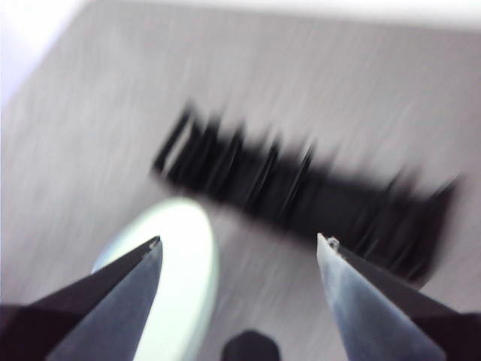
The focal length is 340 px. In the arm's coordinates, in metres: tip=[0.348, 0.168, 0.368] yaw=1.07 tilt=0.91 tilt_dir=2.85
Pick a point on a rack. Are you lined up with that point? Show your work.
Rack: at (301, 189)
Spot straight below the gripper: (311, 333)
Offset right in the image ≈ 0.001 m
Offset up in the image ≈ 0.196 m
Image right, in the arm's axes = (cos(yaw), sin(yaw)) = (cos(1.07), sin(1.07)) = (0.480, 0.877)
Image up, in the arm's axes = (-sin(yaw), cos(yaw)) = (-0.877, 0.480)
Move = offset right × image right + offset up × image up = 0.001 × (0.480, 0.877) + 0.196 × (-0.877, 0.480) = (-0.171, 0.095) m
Target = tip + move = (0.348, 0.168) + (-0.171, 0.095) = (0.177, 0.263) m
Distance to move = √((-0.171)² + 0.095²) = 0.196 m
Lined up (within 0.02 m)? 0.196 ≥ 0.02, so no
